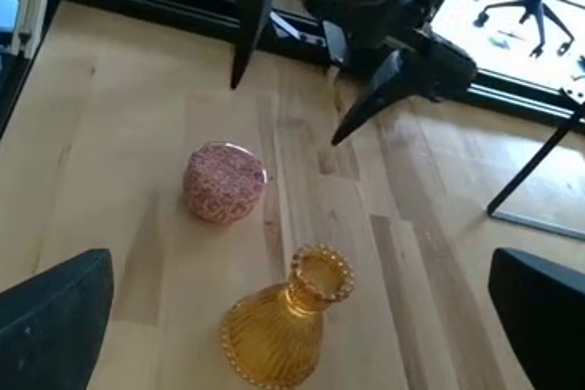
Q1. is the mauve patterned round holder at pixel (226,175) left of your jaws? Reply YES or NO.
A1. YES

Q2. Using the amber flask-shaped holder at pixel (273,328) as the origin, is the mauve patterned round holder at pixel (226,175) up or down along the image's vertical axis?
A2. Up

